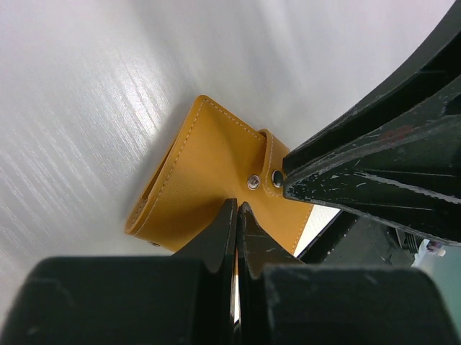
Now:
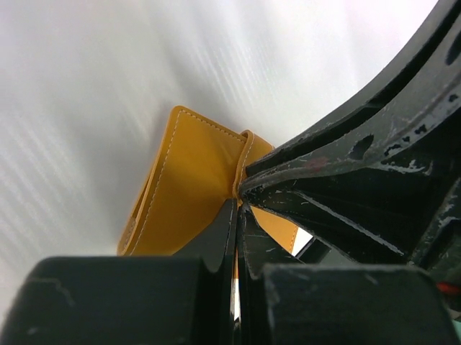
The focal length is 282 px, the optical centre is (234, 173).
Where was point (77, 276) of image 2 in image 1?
on the gripper
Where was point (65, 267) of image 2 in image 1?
on the gripper
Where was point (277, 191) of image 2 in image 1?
moved
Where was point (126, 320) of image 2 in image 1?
on the gripper
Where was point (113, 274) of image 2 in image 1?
on the gripper
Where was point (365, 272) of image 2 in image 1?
on the gripper
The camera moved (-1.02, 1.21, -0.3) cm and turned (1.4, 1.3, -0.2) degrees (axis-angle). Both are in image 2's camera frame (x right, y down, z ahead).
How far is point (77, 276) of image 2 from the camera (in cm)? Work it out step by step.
In image 1: it moves with the camera, so can't triangulate
Depth ≈ 3.3 cm
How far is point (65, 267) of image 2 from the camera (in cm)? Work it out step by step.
In image 1: it moves with the camera, so can't triangulate
Depth ≈ 3.4 cm
